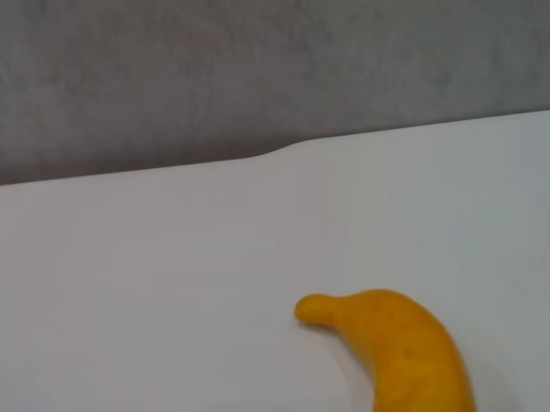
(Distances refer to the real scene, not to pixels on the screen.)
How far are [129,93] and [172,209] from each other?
146 mm

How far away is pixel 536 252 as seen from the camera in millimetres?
322

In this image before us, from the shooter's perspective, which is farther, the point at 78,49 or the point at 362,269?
the point at 78,49

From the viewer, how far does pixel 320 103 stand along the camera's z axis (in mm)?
504

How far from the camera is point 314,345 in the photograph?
0.290 m

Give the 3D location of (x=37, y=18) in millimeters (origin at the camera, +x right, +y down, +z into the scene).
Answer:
(-238, -185, 514)

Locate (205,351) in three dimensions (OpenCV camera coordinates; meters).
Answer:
(-0.043, 0.084, 0.303)

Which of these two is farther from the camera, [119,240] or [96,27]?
[96,27]

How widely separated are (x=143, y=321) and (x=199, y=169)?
0.736ft

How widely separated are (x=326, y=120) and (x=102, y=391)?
1.060ft

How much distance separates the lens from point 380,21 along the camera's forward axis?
455 millimetres

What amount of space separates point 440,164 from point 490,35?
11.7 centimetres

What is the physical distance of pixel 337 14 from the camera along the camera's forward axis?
45.8 centimetres

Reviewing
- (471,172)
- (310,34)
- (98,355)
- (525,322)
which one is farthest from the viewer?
(310,34)

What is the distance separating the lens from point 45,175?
2.006ft

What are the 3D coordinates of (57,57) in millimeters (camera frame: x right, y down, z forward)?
(-226, -152, 531)

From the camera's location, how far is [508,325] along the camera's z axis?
276 mm

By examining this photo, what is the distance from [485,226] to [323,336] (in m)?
0.143

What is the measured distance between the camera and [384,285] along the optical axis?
0.323 m

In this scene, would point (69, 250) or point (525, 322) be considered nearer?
point (525, 322)

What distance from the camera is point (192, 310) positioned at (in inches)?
13.32

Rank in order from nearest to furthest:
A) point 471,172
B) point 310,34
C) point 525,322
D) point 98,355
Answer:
1. point 525,322
2. point 98,355
3. point 471,172
4. point 310,34

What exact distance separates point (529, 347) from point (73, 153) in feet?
1.638
